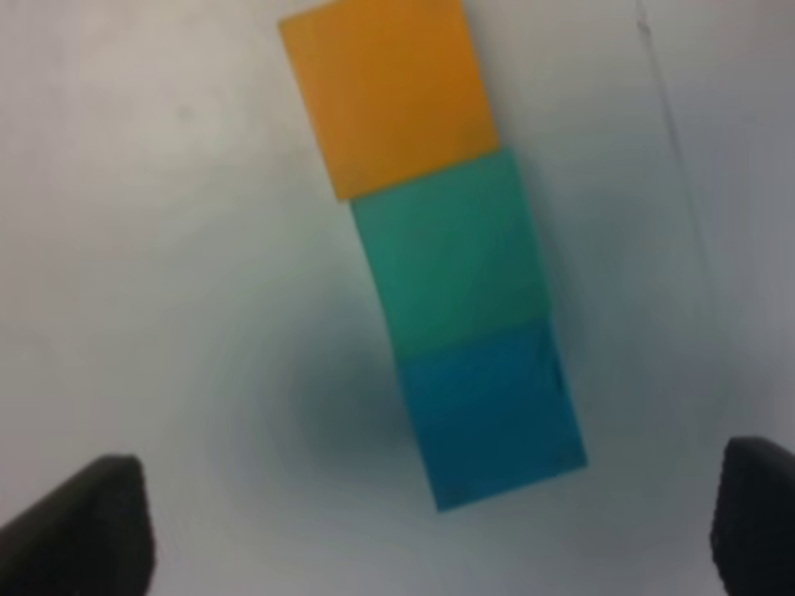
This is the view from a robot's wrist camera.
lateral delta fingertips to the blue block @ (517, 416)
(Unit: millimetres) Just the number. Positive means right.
33

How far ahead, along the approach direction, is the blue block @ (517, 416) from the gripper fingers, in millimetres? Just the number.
82

